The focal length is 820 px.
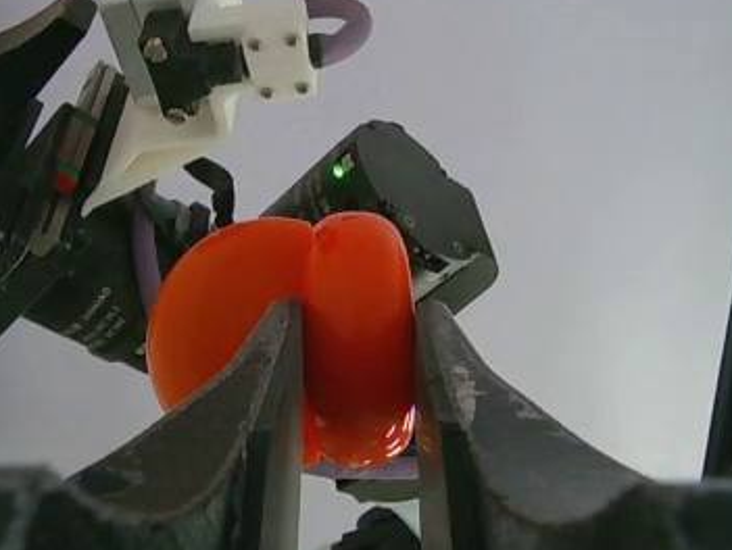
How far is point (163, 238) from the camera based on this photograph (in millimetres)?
266

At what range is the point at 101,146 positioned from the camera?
0.762ft

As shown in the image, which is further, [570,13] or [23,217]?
[570,13]

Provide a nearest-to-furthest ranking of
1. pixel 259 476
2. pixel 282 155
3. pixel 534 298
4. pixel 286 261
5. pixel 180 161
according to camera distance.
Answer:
1. pixel 259 476
2. pixel 286 261
3. pixel 180 161
4. pixel 282 155
5. pixel 534 298

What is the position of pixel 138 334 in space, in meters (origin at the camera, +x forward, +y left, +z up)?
(0.265, 0.073, -0.019)

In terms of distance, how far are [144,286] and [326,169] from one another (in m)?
0.07

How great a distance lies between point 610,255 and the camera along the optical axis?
1026mm

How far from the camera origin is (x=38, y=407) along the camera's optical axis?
86.8 centimetres

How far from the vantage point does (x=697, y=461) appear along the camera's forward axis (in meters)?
1.14

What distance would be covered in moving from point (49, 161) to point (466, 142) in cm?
76.0

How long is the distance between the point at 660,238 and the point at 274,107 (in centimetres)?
52.7

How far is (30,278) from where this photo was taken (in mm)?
221

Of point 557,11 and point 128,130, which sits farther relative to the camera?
point 557,11

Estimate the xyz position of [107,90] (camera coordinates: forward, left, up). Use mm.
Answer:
(248, 80, 57)

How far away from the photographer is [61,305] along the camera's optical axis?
24.9cm

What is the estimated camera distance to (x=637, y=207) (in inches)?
40.28

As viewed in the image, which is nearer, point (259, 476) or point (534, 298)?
point (259, 476)

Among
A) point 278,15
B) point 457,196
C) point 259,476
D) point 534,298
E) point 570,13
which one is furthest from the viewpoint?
point 534,298

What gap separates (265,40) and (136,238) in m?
0.09

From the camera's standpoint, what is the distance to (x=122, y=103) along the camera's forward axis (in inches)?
9.65

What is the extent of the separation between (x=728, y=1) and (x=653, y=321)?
422 millimetres

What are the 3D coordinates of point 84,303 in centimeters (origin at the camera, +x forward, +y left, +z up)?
(25.1, 8.6, -0.8)

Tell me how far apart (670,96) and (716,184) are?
13.9 centimetres
